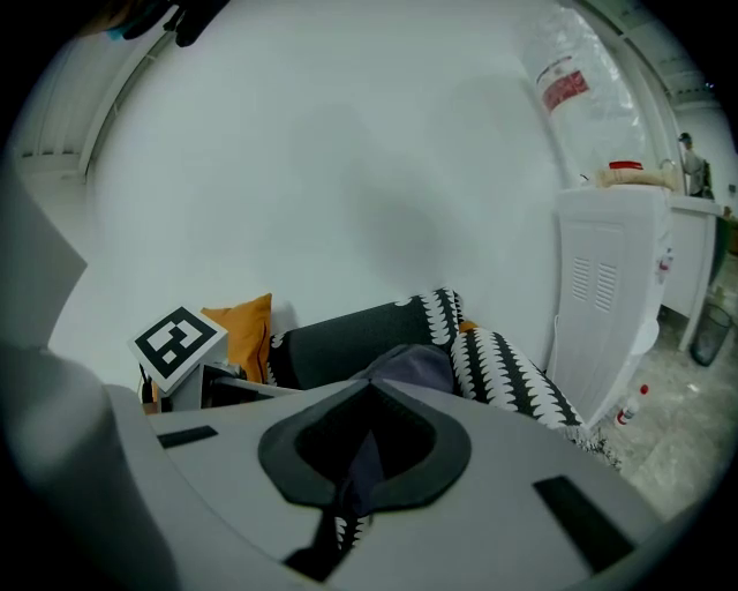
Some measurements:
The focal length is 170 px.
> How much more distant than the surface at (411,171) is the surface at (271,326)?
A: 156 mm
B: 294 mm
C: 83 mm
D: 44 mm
A
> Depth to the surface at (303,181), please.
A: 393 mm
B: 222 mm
A
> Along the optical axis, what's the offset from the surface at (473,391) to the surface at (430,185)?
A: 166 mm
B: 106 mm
B
